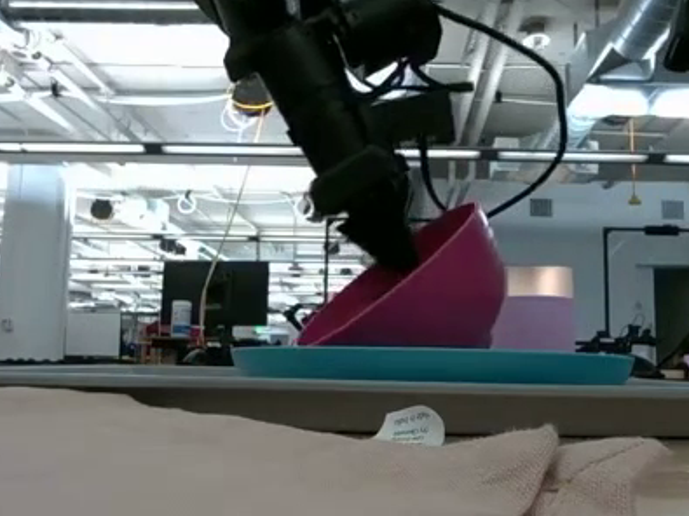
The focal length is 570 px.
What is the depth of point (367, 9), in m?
0.398
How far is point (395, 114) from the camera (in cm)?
39.5
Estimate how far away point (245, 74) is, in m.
0.418
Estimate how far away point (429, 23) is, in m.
0.415
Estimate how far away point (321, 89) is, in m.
0.392
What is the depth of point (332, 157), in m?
0.399
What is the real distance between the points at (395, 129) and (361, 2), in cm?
9.4
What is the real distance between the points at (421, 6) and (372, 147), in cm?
14.6
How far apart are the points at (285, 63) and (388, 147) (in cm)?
11.8
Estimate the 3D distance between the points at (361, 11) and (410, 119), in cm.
8.4
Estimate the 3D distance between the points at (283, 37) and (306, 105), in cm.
4.7
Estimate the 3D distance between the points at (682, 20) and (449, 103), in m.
0.148
